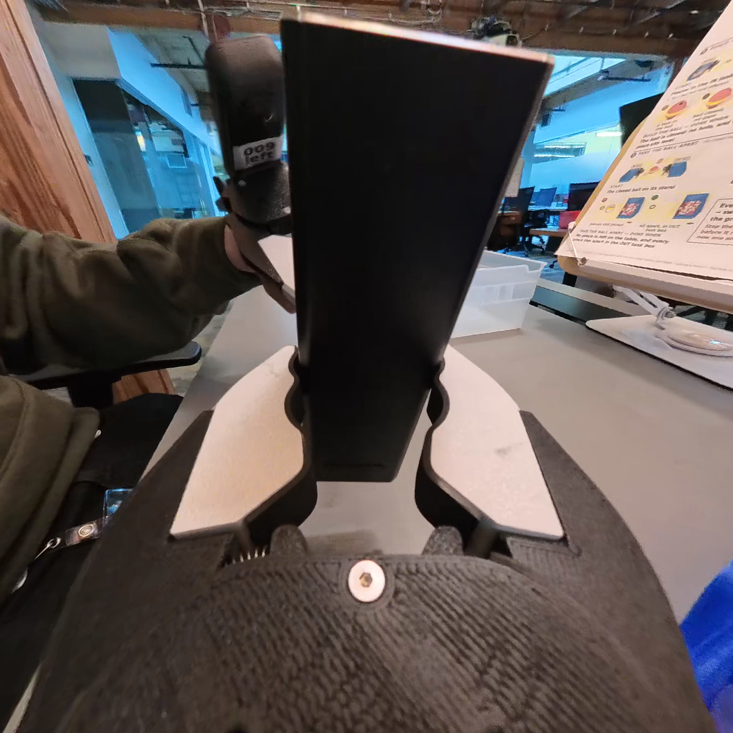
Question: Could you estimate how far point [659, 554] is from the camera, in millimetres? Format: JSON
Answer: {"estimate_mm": 177}

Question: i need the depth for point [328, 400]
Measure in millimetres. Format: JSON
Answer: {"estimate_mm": 115}

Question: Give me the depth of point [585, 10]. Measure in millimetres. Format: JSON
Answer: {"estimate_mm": 4402}

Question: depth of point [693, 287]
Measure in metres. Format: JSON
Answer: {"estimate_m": 0.305}

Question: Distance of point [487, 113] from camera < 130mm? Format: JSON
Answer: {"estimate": true}

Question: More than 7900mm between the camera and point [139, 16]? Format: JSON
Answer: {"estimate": false}

